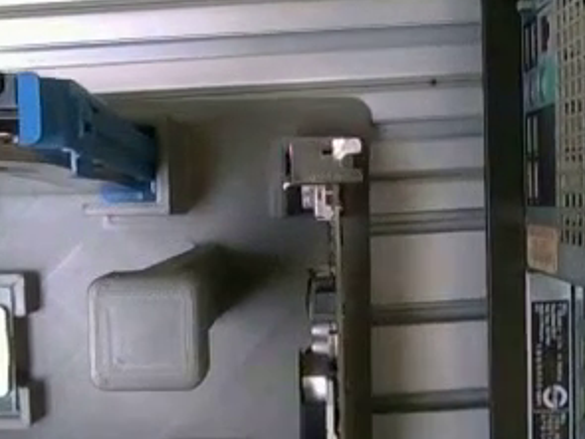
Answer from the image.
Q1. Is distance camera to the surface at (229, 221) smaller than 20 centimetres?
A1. No

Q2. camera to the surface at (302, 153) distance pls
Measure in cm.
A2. Its depth is about 21.2 centimetres.

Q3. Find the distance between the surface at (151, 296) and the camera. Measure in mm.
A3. It's about 194 millimetres away.

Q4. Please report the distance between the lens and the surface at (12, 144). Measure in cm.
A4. The depth is 18.8 centimetres.

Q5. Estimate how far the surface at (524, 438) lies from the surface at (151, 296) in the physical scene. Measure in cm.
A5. Roughly 19.7 centimetres in a straight line.

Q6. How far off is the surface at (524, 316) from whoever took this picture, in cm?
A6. Around 32.0 centimetres.

